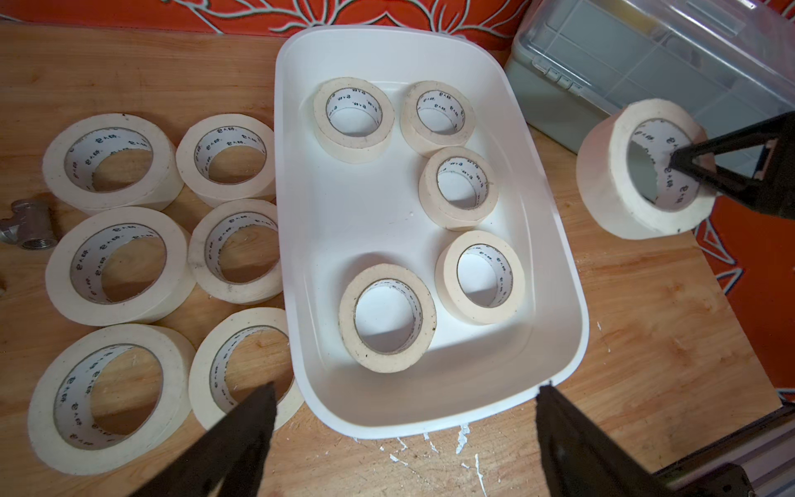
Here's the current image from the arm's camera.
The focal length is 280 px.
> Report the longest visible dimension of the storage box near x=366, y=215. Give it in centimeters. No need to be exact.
47 centimeters
